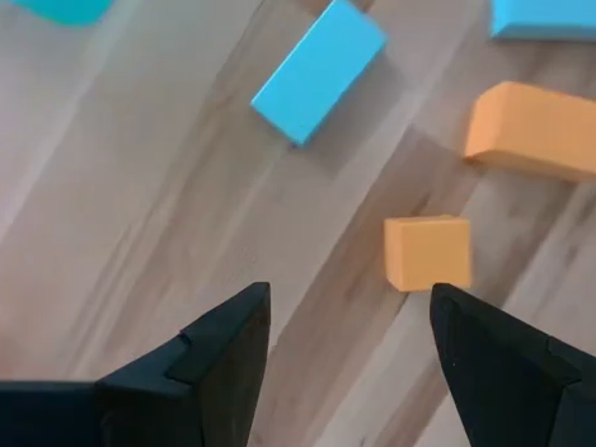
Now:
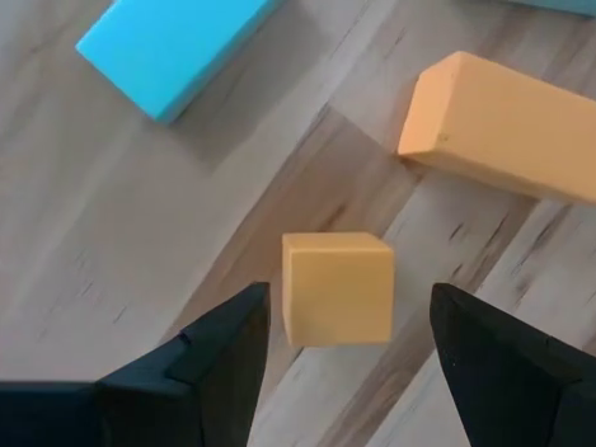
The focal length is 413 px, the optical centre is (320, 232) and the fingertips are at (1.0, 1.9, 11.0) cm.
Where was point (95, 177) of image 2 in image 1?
[257, 187]
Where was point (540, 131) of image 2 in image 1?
[570, 130]
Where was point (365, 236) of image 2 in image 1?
[445, 216]
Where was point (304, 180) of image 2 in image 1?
[397, 180]
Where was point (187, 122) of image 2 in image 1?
[315, 146]
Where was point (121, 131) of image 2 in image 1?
[273, 155]
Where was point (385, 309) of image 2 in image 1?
[464, 267]
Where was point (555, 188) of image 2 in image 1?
[585, 170]
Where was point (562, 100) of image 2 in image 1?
[583, 108]
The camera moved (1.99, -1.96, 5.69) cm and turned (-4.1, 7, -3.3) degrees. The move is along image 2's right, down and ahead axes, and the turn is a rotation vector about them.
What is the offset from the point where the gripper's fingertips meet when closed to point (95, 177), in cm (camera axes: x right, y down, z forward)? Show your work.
Same point in image 1: (257, 187)
Lens distortion: small
With the camera's turn undone = (257, 187) rotated by (4.1, -7, 3.3) degrees = (207, 150)
Disparity in x = 207 - 95 = 112 px
Pixels from centre = 207 - 320 = -113 px
Depth = (focal length * move right - pixels from centre * move ahead) / disparity = (413 * 1.99 - (-113) * 5.69) / 112 = (821.87 - (-642.97)) / 112 = 1464.84 / 112 = 13.1 cm
Right of the camera = (x - centre x) * depth / focal length = (95 - 320) * 13.1 / 413 = -7.1 cm
Down from the camera = (y - centre y) * depth / focal length = (177 - 232) * 13.1 / 413 = -1.7 cm
Offset = (right, down, depth) - fingertips = (-7.1, -1.7, 13.1) - (1.0, 1.9, 11.0) = (-8.1, -3.6, 2.1) cm
Between the fingers? no
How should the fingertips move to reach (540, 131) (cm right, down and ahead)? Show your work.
Same point in image 1: (570, 130)
Lens distortion: small
With the camera's turn undone = (570, 130) rotated by (4.1, -7, 3.3) degrees = (515, 118)
Disparity in x = 515 - 540 = -25 px
Pixels from centre = 515 - 320 = 195 px
Depth = (focal length * move right - pixels from centre * move ahead) / disparity = (413 * 1.99 - 195 * 5.69) / (-25) = (821.87 - 1109.55) / (-25) = -287.68 / (-25) = 11.5 cm
Right of the camera = (x - centre x) * depth / focal length = (540 - 320) * 11.5 / 413 = 6.1 cm
Down from the camera = (y - centre y) * depth / focal length = (131 - 232) * 11.5 / 413 = -2.8 cm
Offset = (right, down, depth) - fingertips = (6.1, -2.8, 11.5) - (1.0, 1.9, 11.0) = (5.1, -4.7, 0.5) cm
Between the fingers? no
